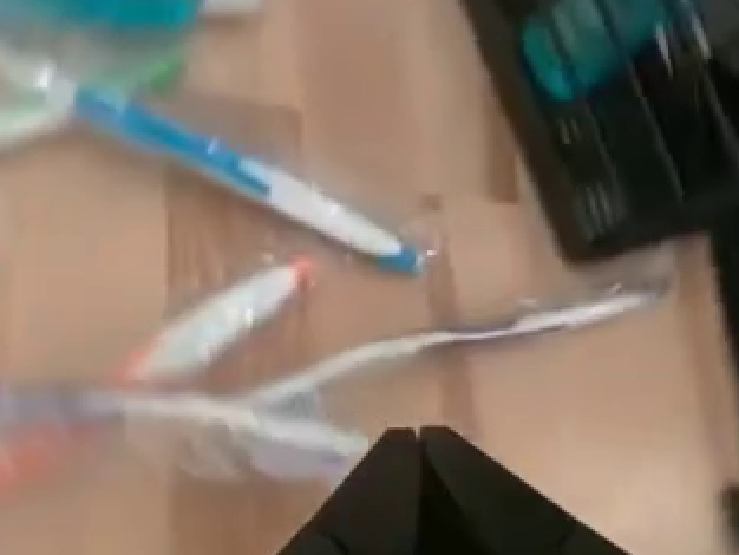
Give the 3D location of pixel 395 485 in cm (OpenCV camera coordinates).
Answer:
(0.3, 2.3, 8.3)

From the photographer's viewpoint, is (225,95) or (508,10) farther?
(508,10)

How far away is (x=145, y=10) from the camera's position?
233 millimetres

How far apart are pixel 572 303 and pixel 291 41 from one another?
0.464ft

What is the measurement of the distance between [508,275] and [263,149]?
0.328 feet

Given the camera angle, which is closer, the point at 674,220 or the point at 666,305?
the point at 674,220

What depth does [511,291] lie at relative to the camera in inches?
11.09

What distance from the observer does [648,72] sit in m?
0.283

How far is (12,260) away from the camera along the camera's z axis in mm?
210

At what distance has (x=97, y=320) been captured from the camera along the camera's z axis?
8.46 inches

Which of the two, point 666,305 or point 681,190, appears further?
point 666,305

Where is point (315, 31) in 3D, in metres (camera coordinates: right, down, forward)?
(-0.020, -0.087, 0.277)

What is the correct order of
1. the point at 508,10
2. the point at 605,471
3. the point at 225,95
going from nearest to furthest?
the point at 225,95
the point at 605,471
the point at 508,10

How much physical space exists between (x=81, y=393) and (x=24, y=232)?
48 millimetres

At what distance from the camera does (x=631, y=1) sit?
0.262 metres

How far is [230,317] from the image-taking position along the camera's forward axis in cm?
22.6

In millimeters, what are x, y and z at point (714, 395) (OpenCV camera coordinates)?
(141, 49, 312)

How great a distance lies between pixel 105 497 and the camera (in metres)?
0.202

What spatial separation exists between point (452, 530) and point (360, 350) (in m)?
0.165

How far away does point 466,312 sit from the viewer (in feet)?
0.888

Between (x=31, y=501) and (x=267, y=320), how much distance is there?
8.4 centimetres

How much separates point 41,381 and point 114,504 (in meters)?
0.039

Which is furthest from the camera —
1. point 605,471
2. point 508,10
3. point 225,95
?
point 508,10
